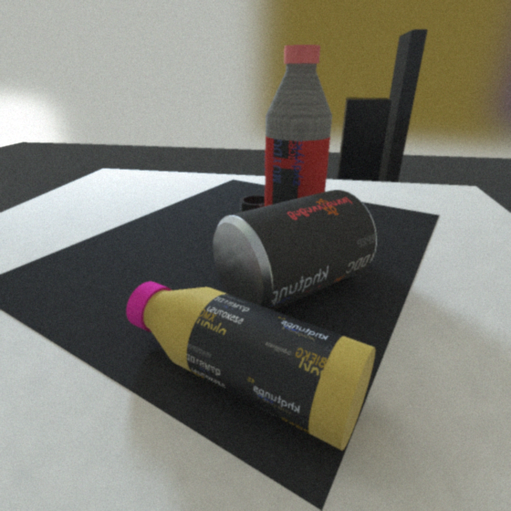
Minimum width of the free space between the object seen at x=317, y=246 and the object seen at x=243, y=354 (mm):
14
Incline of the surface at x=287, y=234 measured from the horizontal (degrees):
40
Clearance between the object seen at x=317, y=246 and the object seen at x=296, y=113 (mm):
10
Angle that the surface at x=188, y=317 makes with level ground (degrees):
36
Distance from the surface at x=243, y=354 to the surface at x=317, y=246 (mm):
99
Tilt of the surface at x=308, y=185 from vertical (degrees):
0
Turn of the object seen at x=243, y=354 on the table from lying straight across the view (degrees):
32
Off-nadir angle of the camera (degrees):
62
